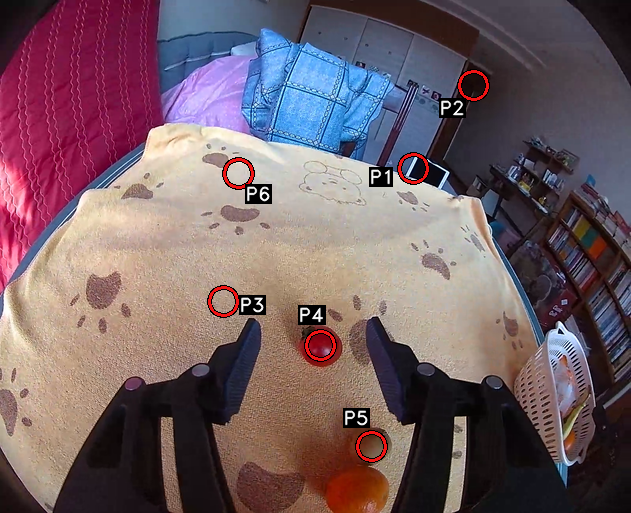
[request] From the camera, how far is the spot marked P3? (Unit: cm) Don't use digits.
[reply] eighteen centimetres
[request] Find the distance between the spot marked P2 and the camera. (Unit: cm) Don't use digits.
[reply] three hundred eighteen centimetres
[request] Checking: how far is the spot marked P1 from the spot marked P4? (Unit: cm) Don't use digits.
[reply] one hundred forty-five centimetres
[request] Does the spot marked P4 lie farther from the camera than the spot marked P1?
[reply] nope
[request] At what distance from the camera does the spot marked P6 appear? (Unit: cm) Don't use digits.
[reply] thirty-one centimetres
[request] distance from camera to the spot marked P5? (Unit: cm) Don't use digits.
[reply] eleven centimetres
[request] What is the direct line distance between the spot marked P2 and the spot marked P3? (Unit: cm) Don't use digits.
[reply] five hundred eighty-one centimetres
